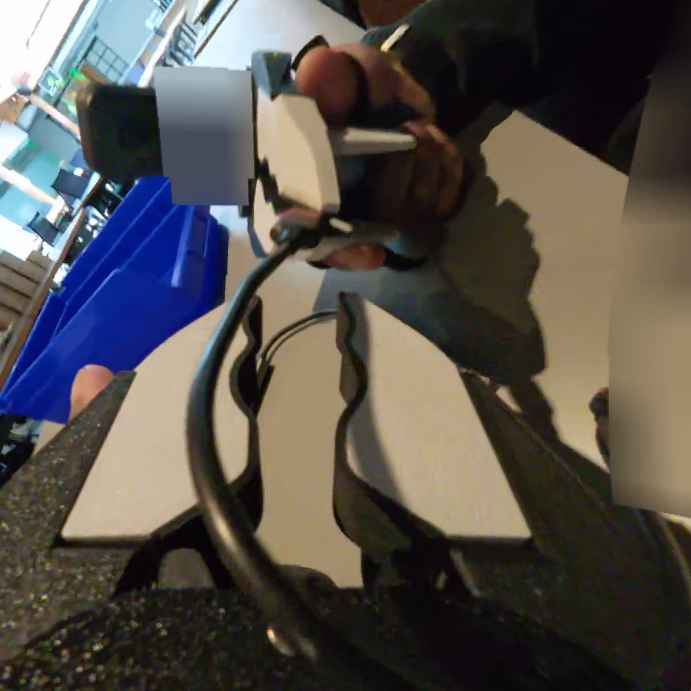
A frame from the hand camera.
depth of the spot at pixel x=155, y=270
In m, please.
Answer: 0.576
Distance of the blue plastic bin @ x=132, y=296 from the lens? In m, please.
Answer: 0.368
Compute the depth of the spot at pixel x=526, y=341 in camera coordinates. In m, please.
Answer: 0.192
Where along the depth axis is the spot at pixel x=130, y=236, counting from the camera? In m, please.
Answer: 0.537
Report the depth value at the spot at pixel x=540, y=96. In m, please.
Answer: 0.256
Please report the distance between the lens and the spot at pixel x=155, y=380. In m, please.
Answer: 0.089
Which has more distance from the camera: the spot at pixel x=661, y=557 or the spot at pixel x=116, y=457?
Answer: spot at pixel x=661, y=557
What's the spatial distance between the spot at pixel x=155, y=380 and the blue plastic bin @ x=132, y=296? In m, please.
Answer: 0.324
